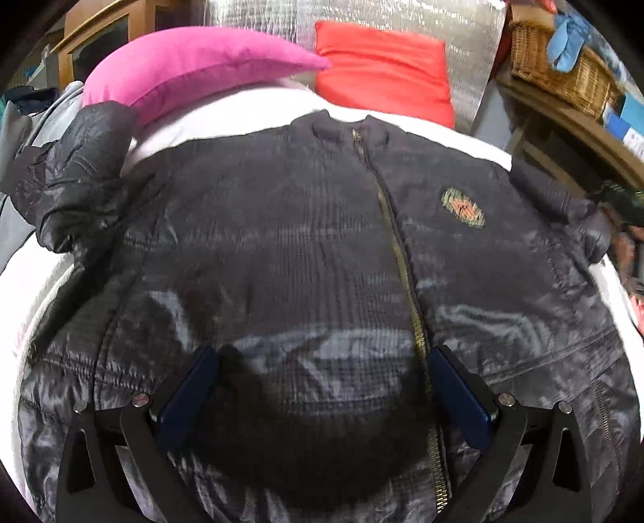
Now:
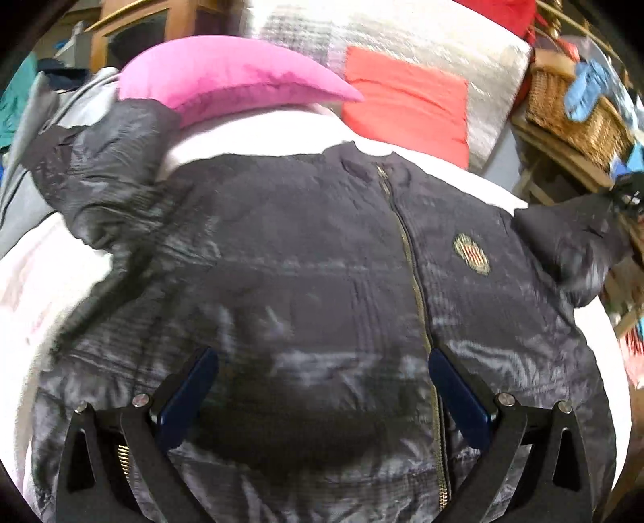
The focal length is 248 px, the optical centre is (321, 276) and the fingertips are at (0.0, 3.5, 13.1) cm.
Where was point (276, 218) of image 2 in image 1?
[238, 192]
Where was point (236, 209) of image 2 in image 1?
[197, 191]
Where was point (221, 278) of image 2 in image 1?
[176, 262]
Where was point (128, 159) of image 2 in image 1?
[85, 161]
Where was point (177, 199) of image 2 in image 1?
[132, 190]
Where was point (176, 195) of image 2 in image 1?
[130, 187]
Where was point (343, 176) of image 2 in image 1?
[312, 143]
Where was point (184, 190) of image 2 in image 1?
[141, 181]
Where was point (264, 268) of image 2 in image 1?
[220, 245]
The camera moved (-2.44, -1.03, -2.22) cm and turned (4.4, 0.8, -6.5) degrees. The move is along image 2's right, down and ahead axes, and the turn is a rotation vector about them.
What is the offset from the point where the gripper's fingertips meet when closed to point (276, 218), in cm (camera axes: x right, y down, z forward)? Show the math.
Same point in image 1: (238, 192)
Lens distortion: too large to triangulate
Depth ≈ 21.2 cm
Right of the camera ≈ -4.0 cm
Down from the camera ≈ -5.2 cm
From the fingertips = (right, down, depth) - fingertips = (-4.0, -5.2, 21.2) - (0.0, 3.5, 13.1) = (-4.0, -8.7, 8.1) cm
Between the fingers? no
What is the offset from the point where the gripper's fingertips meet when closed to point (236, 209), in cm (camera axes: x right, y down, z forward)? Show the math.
Same point in image 1: (197, 191)
Lens distortion: too large to triangulate
Depth ≈ 21.1 cm
Right of the camera ≈ -7.7 cm
Down from the camera ≈ -6.1 cm
From the fingertips = (right, down, depth) - fingertips = (-7.7, -6.1, 21.1) - (0.0, 3.5, 13.1) = (-7.7, -9.6, 8.0) cm
Between the fingers? no
